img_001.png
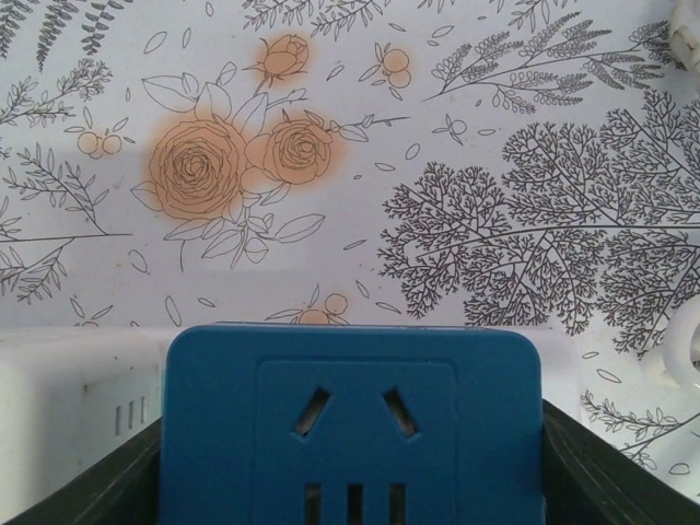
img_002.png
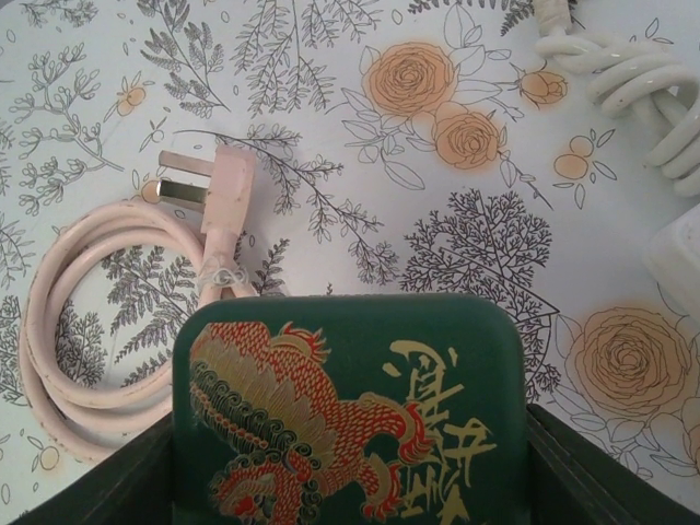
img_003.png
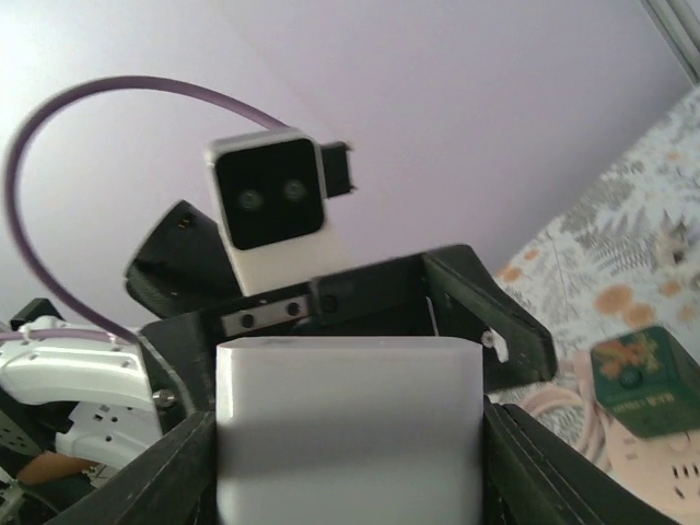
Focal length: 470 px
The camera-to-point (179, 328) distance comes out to 0.163 metres.
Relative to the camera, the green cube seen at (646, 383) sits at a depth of 0.316 metres.
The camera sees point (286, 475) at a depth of 0.080 metres.
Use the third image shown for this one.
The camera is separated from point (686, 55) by 0.675 metres.
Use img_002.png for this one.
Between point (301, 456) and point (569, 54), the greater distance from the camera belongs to point (569, 54).
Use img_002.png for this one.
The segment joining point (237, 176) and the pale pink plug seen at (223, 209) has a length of 0.013 metres.
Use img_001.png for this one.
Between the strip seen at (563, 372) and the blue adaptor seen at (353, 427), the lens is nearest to the blue adaptor.
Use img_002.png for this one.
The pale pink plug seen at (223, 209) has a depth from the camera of 0.171 metres.
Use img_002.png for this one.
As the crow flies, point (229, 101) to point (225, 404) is 0.187 metres.
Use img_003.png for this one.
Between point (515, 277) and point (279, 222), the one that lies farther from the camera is point (515, 277).
